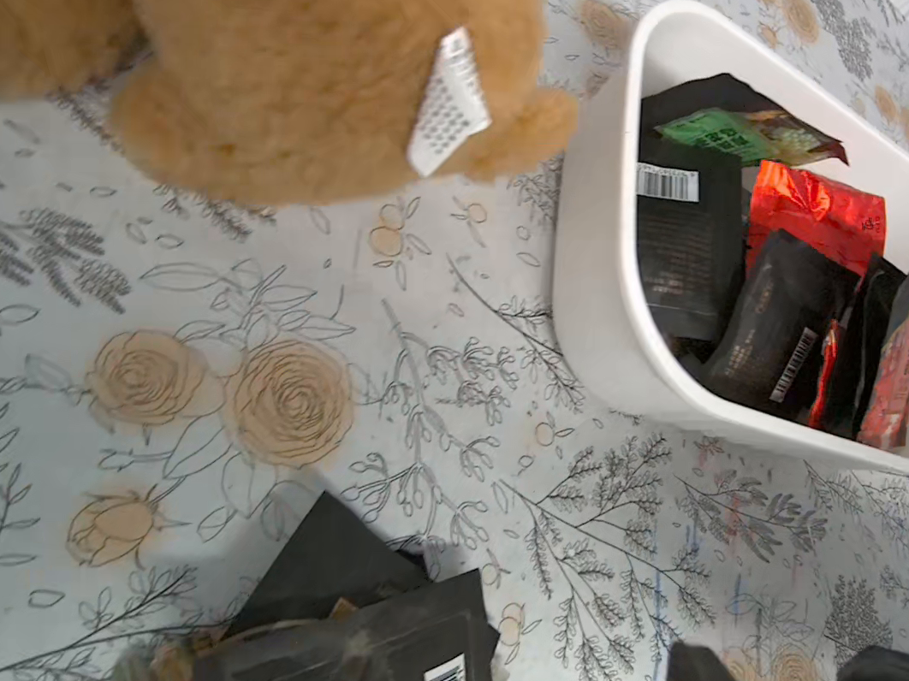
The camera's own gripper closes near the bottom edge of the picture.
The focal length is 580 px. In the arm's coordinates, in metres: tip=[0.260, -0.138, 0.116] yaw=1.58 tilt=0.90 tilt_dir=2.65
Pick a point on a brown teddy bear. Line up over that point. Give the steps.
Brown teddy bear: pixel (221, 8)
Going straight down, the gripper lands at: (357, 613)
Gap right in the image ≈ -0.058 m
Gap up in the image ≈ 0.123 m
Image right, in the arm's axes = (cos(yaw), sin(yaw)) = (cos(1.58), sin(1.58)) = (-0.009, 1.000)
Image up, in the arm's axes = (-sin(yaw), cos(yaw)) = (-1.000, -0.009)
Move = gap right × image right + gap up × image up = -0.058 × (-0.009, 1.000) + 0.123 × (-1.000, -0.009) = (-0.122, -0.059) m
Target = tip + move = (0.260, -0.138) + (-0.122, -0.059) = (0.138, -0.197) m
Length of the move = √((-0.122)² + (-0.059)²) = 0.136 m
Already lined up (within 0.02 m)? 0.136 ≥ 0.02, so no
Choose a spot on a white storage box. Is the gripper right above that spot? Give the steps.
White storage box: pixel (593, 257)
Going straight down, the gripper lands at: (357, 613)
Gap right in the image ≈ 0.067 m
Gap up in the image ≈ 0.109 m
Image right, in the arm's axes = (cos(yaw), sin(yaw)) = (cos(1.58), sin(1.58)) = (-0.009, 1.000)
Image up, in the arm's axes = (-sin(yaw), cos(yaw)) = (-1.000, -0.009)
Move = gap right × image right + gap up × image up = 0.067 × (-0.009, 1.000) + 0.109 × (-1.000, -0.009) = (-0.110, 0.066) m
Target = tip + move = (0.260, -0.138) + (-0.110, 0.066) = (0.150, -0.072) m
Length of the move = √((-0.110)² + 0.066²) = 0.128 m
Lined up (within 0.02 m)? 0.128 ≥ 0.02, so no
